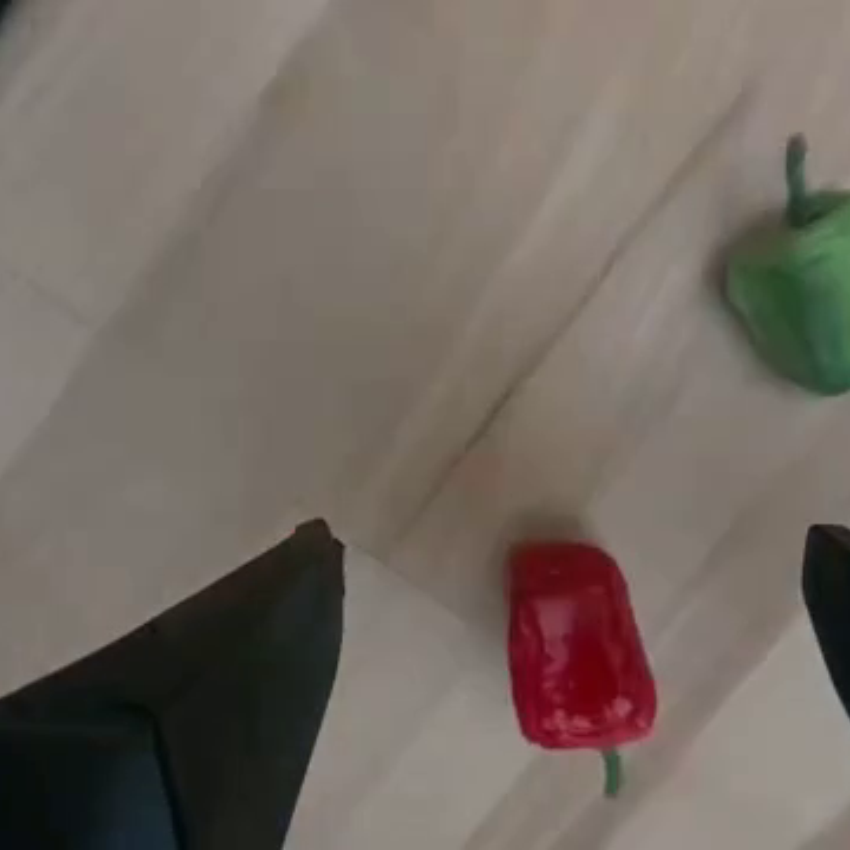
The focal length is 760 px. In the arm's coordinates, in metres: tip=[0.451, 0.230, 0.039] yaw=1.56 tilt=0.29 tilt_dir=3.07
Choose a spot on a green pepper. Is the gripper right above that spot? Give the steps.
Green pepper: pixel (825, 279)
Spot straight below the gripper: (559, 510)
Error right in the image ≈ 0.041 m
Error up in the image ≈ 0.041 m
Image right, in the arm's axes = (cos(yaw), sin(yaw)) = (cos(1.56), sin(1.56)) = (0.011, 1.000)
Image up, in the arm's axes = (-sin(yaw), cos(yaw)) = (-1.000, 0.011)
Move = error right × image right + error up × image up = 0.041 × (0.011, 1.000) + 0.041 × (-1.000, 0.011) = (-0.041, 0.041) m
Target = tip + move = (0.451, 0.230) + (-0.041, 0.041) = (0.410, 0.271) m
Distance to move = √((-0.041)² + 0.041²) = 0.058 m
Lined up (within 0.02 m)? 0.058 ≥ 0.02, so no
